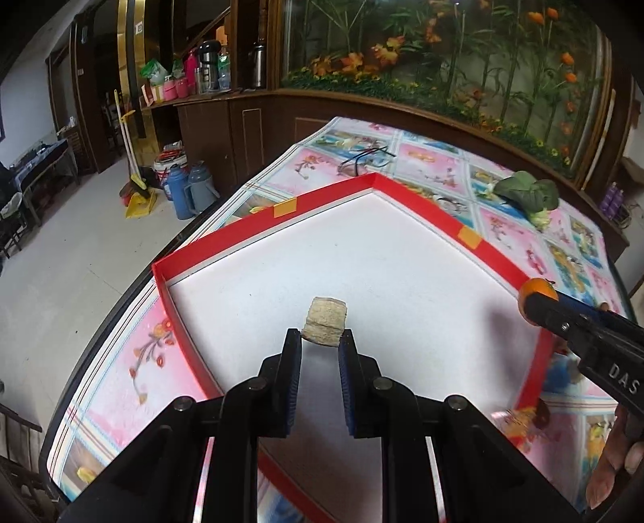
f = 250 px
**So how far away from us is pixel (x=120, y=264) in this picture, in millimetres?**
1152 millimetres

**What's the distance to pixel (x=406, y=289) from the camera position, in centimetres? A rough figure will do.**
20 centimetres

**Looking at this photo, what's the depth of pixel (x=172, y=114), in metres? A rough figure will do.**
1.31 metres

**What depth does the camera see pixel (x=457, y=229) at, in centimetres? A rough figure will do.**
23 centimetres

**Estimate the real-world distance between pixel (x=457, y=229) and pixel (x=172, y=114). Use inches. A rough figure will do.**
78 inches

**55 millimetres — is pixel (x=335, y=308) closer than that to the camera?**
no

